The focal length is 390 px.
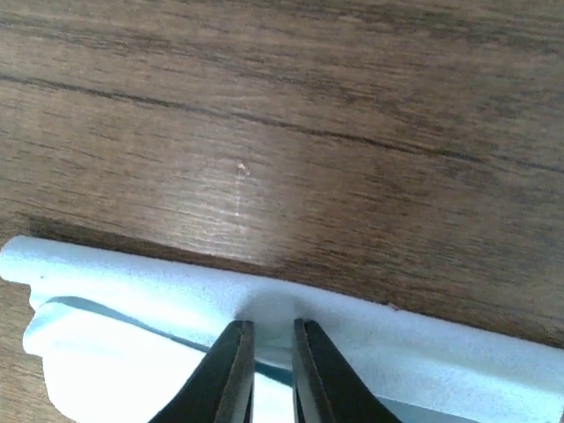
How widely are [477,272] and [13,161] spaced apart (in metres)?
0.11

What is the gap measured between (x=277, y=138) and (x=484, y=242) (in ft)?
0.16

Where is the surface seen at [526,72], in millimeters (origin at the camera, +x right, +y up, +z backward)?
(43, 24, -68)

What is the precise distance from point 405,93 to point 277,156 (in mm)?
28

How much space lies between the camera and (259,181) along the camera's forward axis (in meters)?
0.09

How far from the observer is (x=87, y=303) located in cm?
10.4

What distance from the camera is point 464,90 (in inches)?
2.80

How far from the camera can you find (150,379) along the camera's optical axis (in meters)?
0.11

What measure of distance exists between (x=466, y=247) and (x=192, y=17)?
0.238ft

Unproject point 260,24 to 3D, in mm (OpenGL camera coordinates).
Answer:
(-4, 36, -73)

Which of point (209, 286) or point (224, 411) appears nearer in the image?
point (224, 411)

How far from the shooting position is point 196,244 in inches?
3.70

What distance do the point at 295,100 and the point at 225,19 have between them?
21 millimetres

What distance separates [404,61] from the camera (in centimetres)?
7.1

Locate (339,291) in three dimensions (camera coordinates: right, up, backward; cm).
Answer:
(1.3, -1.9, -9.2)

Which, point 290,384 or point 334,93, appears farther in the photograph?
point 290,384

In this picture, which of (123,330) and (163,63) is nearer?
(163,63)

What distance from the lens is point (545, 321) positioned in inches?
3.35

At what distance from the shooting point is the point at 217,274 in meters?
0.09

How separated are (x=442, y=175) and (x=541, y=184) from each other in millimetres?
18

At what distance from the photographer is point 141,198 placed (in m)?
0.09
